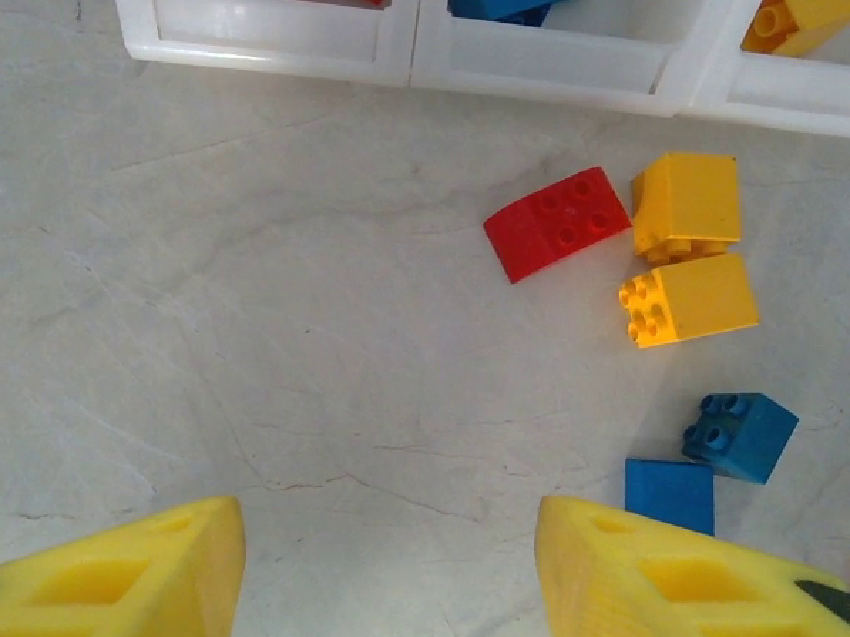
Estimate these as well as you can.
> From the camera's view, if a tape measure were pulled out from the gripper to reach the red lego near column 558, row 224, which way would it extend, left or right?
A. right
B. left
A.
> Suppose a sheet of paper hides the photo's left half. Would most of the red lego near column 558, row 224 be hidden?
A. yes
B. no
B.
